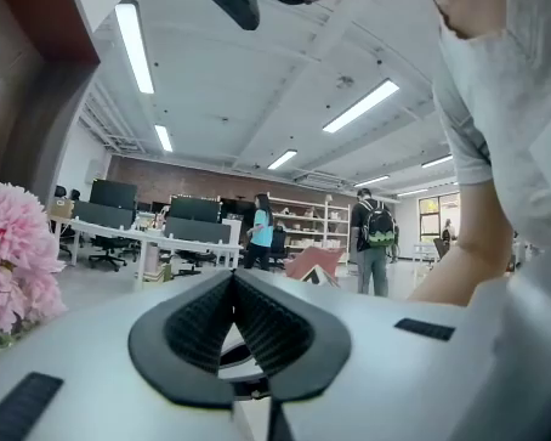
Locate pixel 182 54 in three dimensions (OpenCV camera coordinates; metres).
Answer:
(-1.005, -1.951, 1.405)

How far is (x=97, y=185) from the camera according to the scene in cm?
161.7

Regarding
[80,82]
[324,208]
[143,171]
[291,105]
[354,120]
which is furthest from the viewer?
[324,208]

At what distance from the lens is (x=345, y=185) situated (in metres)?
5.550

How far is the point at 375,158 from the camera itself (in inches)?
173.02

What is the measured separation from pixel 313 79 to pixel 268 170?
310.1 cm

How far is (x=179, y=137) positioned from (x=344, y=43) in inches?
146.61

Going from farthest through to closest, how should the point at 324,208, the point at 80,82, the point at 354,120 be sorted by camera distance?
1. the point at 324,208
2. the point at 354,120
3. the point at 80,82

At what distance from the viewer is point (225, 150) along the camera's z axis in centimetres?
422.6

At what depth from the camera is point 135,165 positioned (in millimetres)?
3759

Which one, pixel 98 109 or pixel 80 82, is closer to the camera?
pixel 80 82

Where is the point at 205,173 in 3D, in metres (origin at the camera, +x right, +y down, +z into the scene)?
(-1.818, -1.231, 4.440)

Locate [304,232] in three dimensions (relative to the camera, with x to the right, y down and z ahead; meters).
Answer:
(0.808, 0.348, 5.336)

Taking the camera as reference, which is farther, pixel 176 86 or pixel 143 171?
pixel 143 171

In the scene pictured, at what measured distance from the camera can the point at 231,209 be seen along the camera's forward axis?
4.745 meters

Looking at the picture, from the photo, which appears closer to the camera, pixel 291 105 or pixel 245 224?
pixel 291 105

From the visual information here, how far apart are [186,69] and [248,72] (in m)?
0.838

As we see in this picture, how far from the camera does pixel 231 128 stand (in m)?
3.248

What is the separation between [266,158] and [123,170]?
3926 mm

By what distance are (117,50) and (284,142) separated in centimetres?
349.5

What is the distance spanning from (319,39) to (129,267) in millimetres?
4275

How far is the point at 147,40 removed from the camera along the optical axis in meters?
1.084

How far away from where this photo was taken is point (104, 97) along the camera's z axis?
5.894 ft
